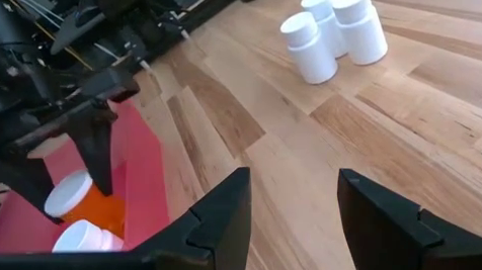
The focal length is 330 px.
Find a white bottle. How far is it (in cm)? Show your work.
Location: (355, 11)
Edge pixels: (342, 33), (379, 19)
Apparent size = √((379 - 342)² + (33 - 19)²) = 40 px
Physical size ≈ 3.8 cm
Distance from the camera = focal length · physical size / apparent size = 330 · 3.8 / 40 = 31.4 cm
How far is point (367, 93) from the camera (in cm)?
32.1
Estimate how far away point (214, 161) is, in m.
0.363
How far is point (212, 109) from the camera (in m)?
0.445
